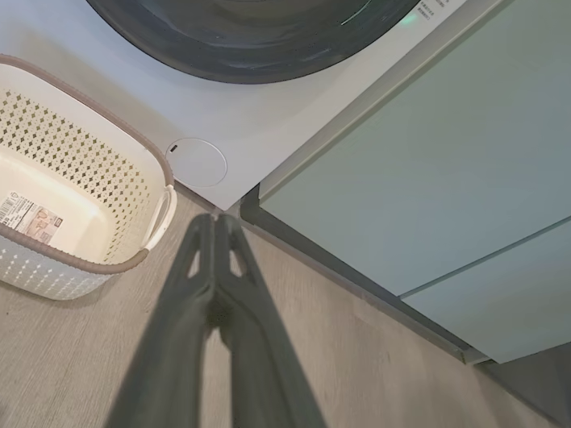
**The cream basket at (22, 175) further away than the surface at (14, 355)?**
Yes

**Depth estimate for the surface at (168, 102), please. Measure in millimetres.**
613

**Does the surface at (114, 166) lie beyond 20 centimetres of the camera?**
Yes

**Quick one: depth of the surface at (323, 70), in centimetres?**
51.5

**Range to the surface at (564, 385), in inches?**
50.5

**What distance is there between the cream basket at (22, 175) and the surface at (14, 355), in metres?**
0.262

